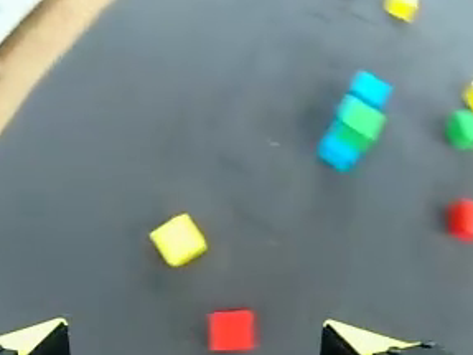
the yellow cube seen at x=178, y=238 width, estimated - 3.9 cm
the yellow cube seen at x=178, y=238 depth - 28.0 cm
estimated depth of the red cube seen at x=228, y=327 - 25.5 cm
